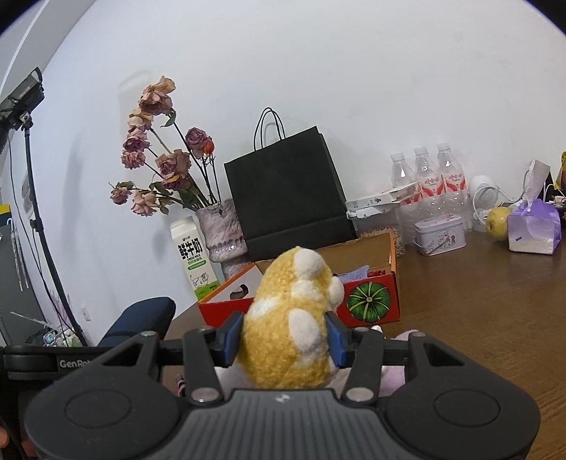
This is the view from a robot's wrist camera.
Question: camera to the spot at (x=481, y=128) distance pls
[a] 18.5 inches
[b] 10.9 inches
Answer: a

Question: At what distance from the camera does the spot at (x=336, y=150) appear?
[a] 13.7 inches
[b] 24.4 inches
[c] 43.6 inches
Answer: b

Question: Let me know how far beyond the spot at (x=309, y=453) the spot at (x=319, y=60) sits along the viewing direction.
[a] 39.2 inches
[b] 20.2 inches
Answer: b

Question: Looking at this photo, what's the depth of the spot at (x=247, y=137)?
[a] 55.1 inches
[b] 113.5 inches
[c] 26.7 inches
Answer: c

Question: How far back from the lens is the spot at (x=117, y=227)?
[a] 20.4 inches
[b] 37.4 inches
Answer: b

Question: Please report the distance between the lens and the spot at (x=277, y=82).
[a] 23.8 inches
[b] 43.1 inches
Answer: a

